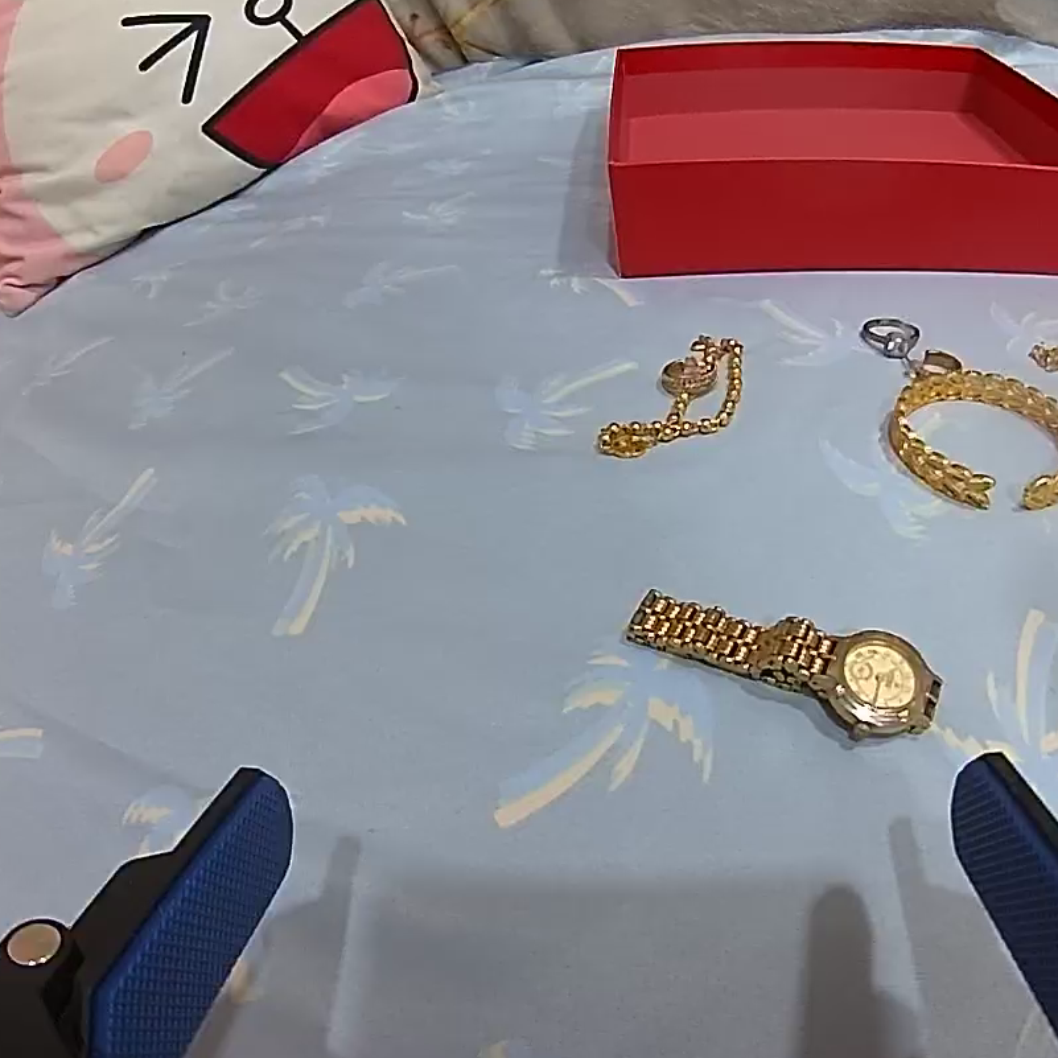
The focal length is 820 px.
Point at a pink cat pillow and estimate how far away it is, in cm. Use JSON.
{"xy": [148, 37], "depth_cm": 38.9}
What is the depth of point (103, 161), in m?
0.398
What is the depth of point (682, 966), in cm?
12.4
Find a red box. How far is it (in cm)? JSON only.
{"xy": [823, 163], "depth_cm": 27.4}
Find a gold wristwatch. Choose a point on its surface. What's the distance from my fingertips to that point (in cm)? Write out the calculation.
Where the fingertips would meet: at (613, 741), depth ≈ 13.1 cm
Gold wristwatch: at (875, 682), depth ≈ 15.6 cm
Ahead = object depth − fingertip depth = 15.6 − 13.1 = 2.5 cm
Right of the fingertips ≈ 5.2 cm
Down from the fingertips ≈ -0.4 cm
Straight-line distance = √(ahead² + right² + down²) = √(2.5² + 5.2² + (-0.4)²) = 5.8 cm
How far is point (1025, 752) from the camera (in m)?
0.147
